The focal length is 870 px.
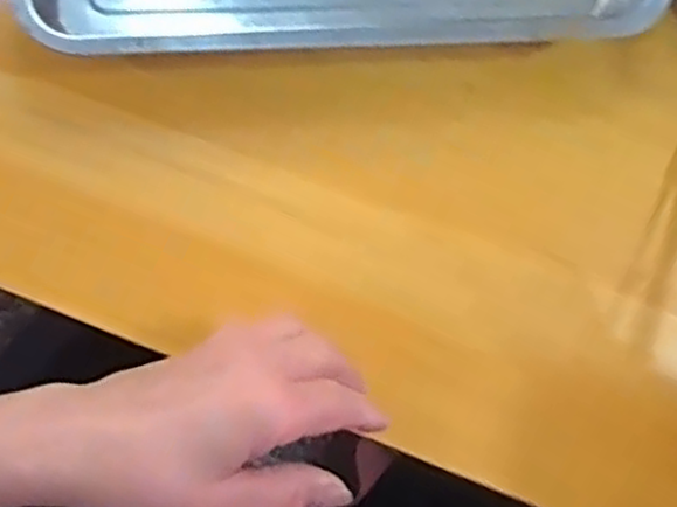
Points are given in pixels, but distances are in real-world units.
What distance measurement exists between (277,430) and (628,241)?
238mm

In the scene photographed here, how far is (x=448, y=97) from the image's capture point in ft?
1.612

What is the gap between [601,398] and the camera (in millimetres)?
475

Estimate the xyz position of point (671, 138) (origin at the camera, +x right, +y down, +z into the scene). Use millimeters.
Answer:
(173, -63, 508)

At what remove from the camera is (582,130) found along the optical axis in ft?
1.639

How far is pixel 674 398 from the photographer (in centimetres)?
48.4

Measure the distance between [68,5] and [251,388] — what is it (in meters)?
0.244

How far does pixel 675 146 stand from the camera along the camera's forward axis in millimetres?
507

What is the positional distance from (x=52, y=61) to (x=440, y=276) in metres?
0.230

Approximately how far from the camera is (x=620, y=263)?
48.6cm

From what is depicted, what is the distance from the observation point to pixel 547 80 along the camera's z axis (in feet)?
1.644

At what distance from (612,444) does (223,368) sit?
0.224 meters

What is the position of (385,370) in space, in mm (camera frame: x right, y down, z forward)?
(20, 60, 466)

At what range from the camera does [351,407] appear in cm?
37.5

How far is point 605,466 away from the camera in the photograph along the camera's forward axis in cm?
47.1

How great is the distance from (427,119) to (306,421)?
0.668 ft

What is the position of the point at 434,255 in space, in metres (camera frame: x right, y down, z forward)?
(0.046, 0.000, 0.474)
